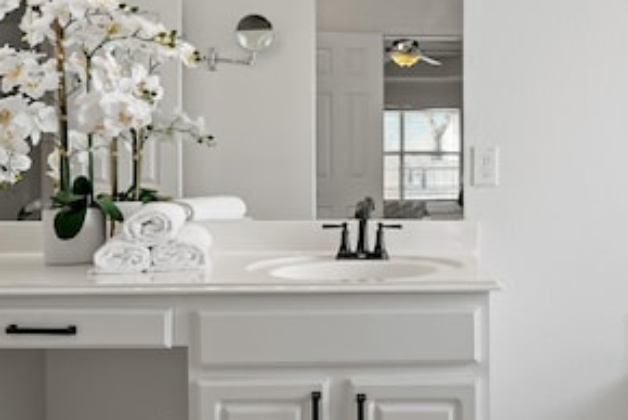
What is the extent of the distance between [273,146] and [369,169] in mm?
294

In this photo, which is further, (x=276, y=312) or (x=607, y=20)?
(x=607, y=20)

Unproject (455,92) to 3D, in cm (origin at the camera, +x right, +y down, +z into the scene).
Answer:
(43, -36, 226)

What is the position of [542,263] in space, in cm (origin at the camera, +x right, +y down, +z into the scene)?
(69, 16, 225)

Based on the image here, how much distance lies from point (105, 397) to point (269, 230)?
71 cm

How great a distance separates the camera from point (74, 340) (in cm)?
178

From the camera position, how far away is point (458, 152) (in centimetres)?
226

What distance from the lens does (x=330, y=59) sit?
2310 millimetres

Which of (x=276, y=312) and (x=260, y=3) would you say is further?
(x=260, y=3)

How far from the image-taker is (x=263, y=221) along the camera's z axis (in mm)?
2342

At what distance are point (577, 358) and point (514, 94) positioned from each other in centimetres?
83

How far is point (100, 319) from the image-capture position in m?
1.78

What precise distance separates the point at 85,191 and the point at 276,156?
532mm

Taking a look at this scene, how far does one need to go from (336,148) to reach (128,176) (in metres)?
0.61

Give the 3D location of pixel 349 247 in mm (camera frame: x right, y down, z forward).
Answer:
(110, 109, 2234)

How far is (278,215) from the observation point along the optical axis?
234 cm

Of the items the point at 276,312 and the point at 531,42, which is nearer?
the point at 276,312

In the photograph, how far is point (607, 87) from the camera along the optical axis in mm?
2188

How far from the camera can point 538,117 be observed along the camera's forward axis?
2226 millimetres

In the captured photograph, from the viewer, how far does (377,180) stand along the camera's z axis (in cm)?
231

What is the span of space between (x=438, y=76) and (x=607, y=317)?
0.89 metres
